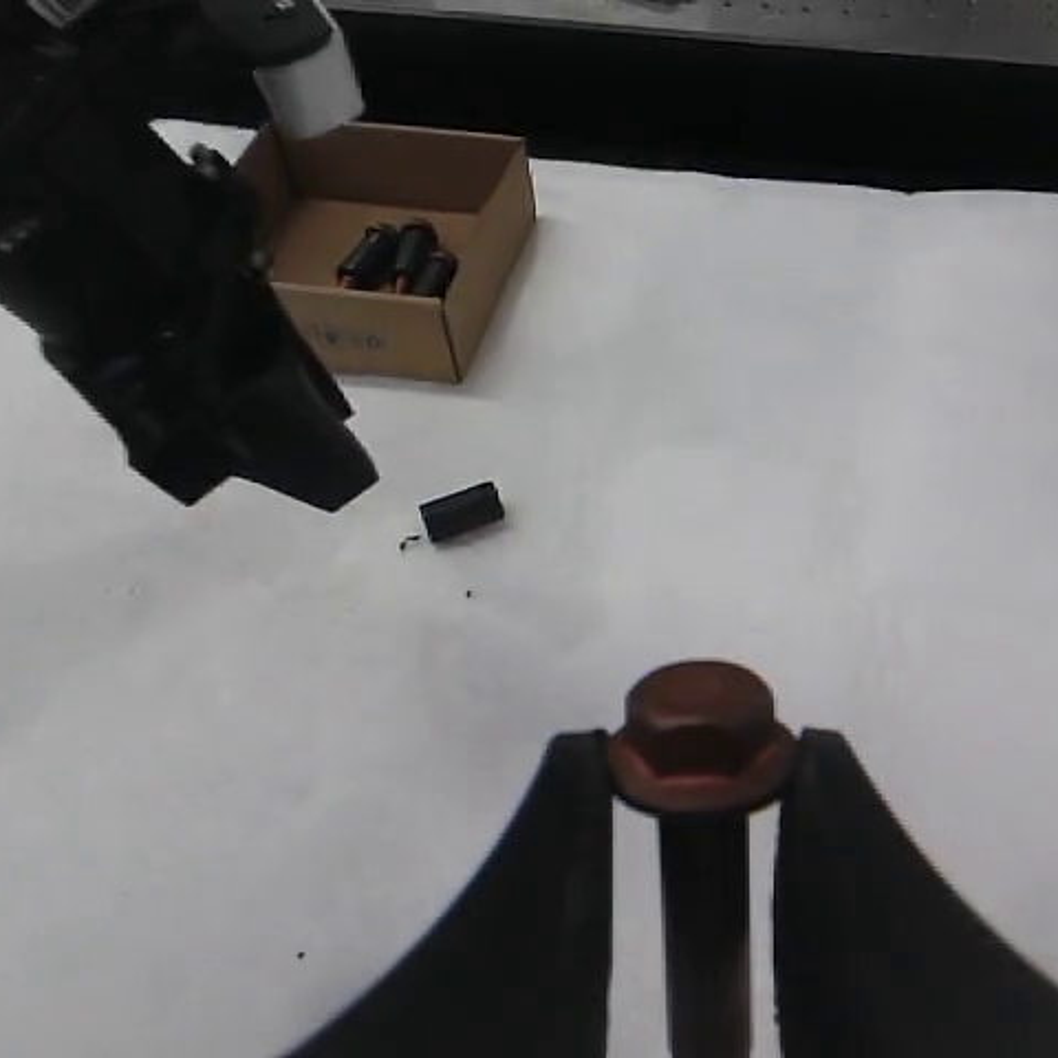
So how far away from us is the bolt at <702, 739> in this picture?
4 in.
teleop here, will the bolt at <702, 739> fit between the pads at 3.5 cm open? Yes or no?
Yes.
